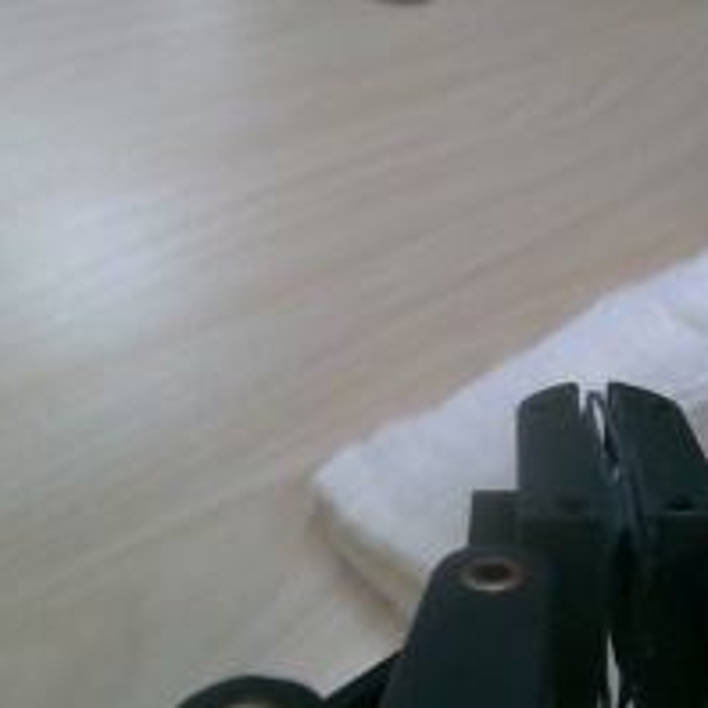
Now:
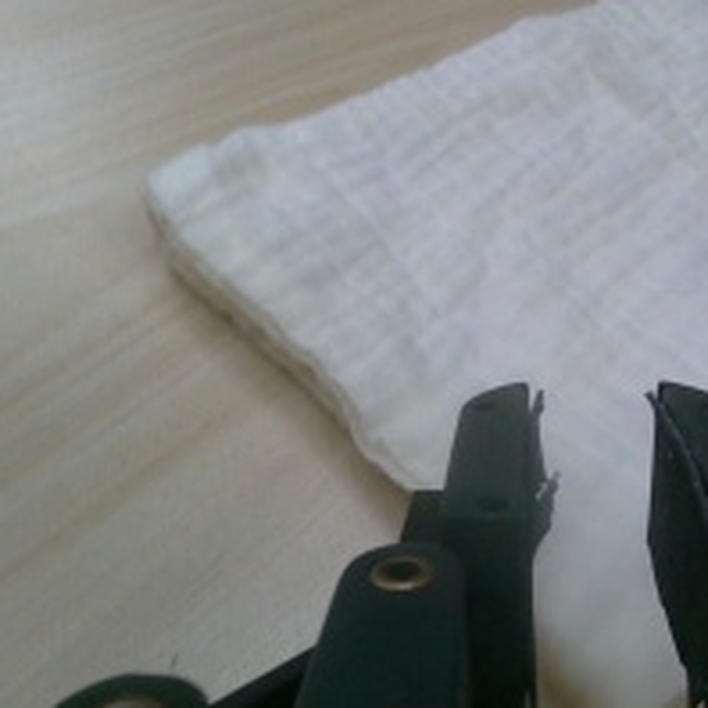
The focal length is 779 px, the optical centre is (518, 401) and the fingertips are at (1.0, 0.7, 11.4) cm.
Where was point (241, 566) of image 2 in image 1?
out of view
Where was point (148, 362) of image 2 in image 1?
[327, 650]
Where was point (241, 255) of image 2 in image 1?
[393, 519]
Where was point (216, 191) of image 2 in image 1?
[368, 472]
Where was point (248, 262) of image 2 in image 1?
[399, 524]
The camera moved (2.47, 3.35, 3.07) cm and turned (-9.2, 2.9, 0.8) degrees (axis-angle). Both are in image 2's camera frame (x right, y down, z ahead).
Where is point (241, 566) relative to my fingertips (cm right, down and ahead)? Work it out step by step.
In image 1: out of view, so can't triangulate
Depth ≈ 13.4 cm
Right of the camera = (x − centre x) × depth / focal length = (241 − 518) × 13.4 / 779 = -4.8 cm
Down from the camera = (y − centre y) × depth / focal length = (566 − 401) × 13.4 / 779 = 2.8 cm
Offset = (right, down, depth) − fingertips = (-4.8, 2.8, 13.4) − (1.0, 0.7, 11.4) = (-5.8, 2.1, 2.0) cm
Between the fingers? no
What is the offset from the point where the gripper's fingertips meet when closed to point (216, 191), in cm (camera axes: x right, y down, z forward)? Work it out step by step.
In image 1: (368, 472)
Lens distortion: small
Corrected for the turn = (368, 472) rotated by (9.2, -2.9, -0.8) degrees = (327, 349)
Disparity in y = 349 − 191 = 158 px
Pixels from centre = 349 − 401 = -52 px
Depth = (focal length × move down − pixels from centre × move ahead) / disparity = (779 × 3.35 − (-52) × 3.07) / 158 = (2609.65 − (-159.64)) / 158 = 2769.29 / 158 = 17.5 cm
Right of the camera = (x − centre x) × depth / focal length = (216 − 518) × 17.5 / 779 = -6.8 cm
Down from the camera = (y − centre y) × depth / focal length = (191 − 401) × 17.5 / 779 = -4.7 cm
Offset = (right, down, depth) − fingertips = (-6.8, -4.7, 17.5) − (1.0, 0.7, 11.4) = (-7.8, -5.4, 6.1) cm
Between the fingers? no
